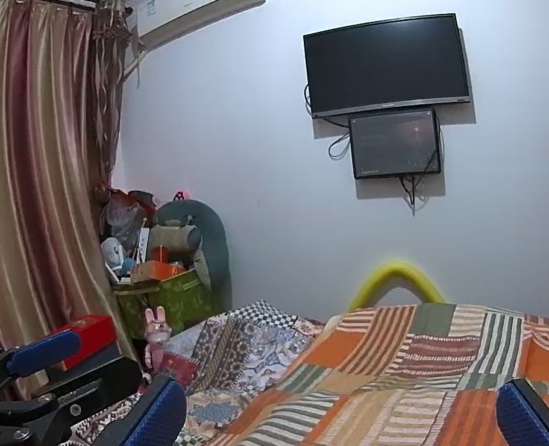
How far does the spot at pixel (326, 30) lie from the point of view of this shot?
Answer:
1.63 meters
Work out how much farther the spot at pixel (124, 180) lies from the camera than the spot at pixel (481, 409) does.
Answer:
1.95 meters
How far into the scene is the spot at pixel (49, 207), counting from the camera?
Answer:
1.71 meters
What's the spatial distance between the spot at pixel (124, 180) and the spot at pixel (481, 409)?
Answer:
2.44 meters
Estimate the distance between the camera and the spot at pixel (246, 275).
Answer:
2.07 meters
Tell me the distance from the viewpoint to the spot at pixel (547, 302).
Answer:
1.38 meters
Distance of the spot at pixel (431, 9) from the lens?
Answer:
1.47 meters
